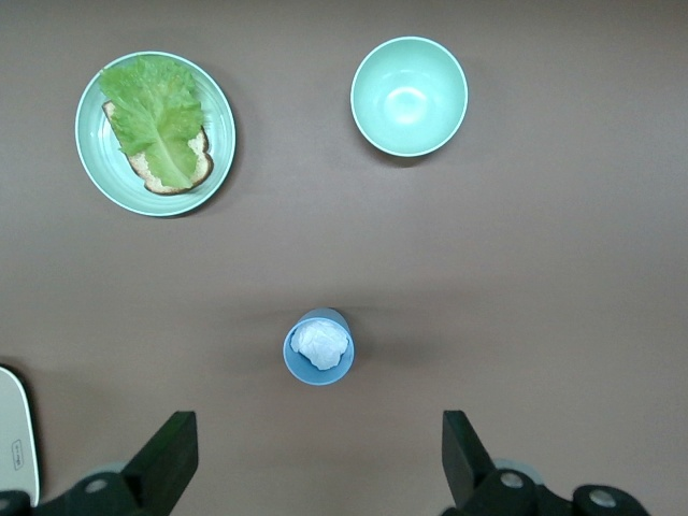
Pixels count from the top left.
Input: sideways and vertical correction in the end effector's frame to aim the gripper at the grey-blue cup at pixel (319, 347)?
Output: 0.9 in left, 2.7 in down
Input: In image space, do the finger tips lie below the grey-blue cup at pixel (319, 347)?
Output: Yes
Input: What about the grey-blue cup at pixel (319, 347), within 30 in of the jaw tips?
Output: Yes
